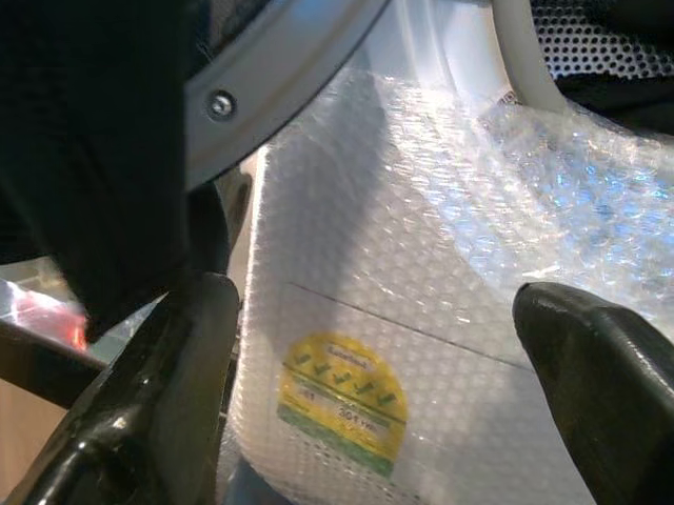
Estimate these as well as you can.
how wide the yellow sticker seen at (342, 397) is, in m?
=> 0.082
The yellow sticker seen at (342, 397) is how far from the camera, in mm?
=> 248
